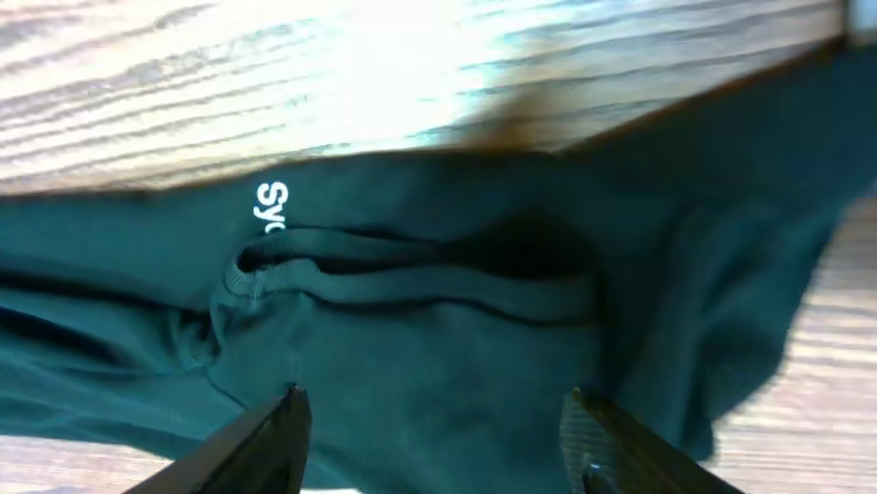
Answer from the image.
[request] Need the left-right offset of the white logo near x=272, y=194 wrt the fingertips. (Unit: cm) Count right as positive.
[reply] -6.7
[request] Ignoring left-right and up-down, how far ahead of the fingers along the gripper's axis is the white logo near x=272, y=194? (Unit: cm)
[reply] 10.1
